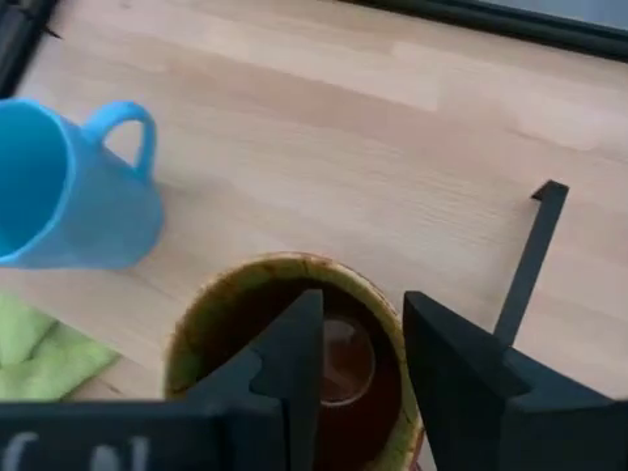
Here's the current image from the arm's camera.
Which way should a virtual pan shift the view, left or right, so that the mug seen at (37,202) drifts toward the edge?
Right
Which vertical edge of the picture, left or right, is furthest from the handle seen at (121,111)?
Right
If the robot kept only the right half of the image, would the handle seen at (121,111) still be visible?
No
